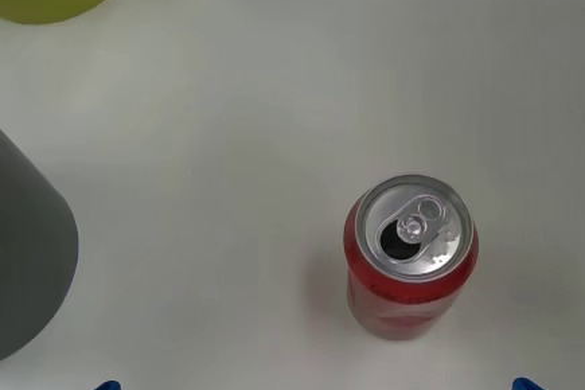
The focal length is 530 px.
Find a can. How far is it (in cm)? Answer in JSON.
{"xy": [409, 252], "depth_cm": 24.4}
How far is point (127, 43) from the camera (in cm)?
45.6
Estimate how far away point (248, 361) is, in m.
0.35
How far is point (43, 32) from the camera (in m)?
0.47
